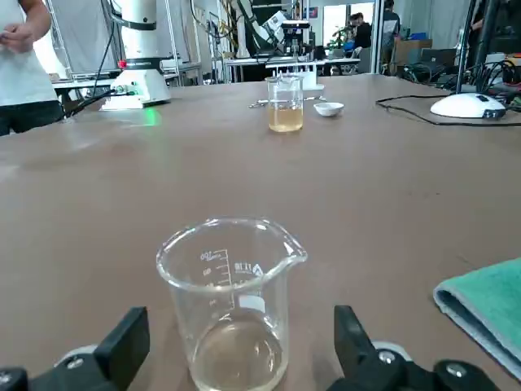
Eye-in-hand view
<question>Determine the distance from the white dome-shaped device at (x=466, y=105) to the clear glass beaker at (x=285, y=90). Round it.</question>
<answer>38 cm</answer>
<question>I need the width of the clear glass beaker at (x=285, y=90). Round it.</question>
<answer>7 cm</answer>
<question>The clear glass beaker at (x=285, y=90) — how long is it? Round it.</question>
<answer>11 cm</answer>
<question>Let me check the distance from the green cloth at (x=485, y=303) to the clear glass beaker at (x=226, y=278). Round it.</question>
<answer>15 cm</answer>
